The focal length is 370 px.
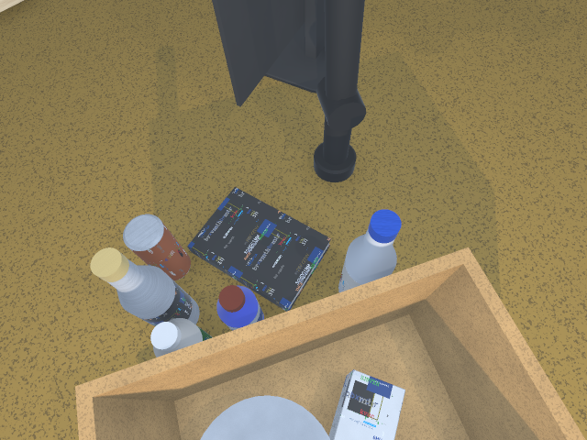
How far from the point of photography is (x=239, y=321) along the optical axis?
465 millimetres

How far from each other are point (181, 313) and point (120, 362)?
13.6cm

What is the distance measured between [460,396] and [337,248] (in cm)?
26.2

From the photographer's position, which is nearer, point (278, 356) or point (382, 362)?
point (278, 356)

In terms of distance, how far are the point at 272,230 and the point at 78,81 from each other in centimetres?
56.8

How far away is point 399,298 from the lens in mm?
405

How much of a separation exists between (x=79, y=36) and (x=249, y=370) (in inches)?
33.41

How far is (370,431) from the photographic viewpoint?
0.405 m

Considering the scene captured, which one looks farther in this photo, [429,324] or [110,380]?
[429,324]

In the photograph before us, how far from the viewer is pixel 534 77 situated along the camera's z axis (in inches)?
29.84

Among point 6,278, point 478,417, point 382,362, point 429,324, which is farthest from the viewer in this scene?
point 6,278

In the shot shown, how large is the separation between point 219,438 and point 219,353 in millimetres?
144

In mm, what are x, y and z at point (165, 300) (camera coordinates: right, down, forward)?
(-150, 94, 439)

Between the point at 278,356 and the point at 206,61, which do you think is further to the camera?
the point at 206,61

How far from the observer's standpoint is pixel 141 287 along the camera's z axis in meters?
0.406

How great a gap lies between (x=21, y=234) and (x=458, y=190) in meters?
0.753

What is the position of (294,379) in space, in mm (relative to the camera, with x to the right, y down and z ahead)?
(2, 221, 518)

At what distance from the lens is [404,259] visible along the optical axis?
59.3cm

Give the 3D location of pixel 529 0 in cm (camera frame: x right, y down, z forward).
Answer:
(54.7, -50.9, 86.6)

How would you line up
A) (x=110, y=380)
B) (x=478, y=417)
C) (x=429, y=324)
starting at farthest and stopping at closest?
(x=429, y=324) > (x=478, y=417) > (x=110, y=380)

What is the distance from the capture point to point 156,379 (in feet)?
1.122

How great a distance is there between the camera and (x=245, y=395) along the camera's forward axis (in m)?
0.511

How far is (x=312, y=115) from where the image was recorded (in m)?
0.735
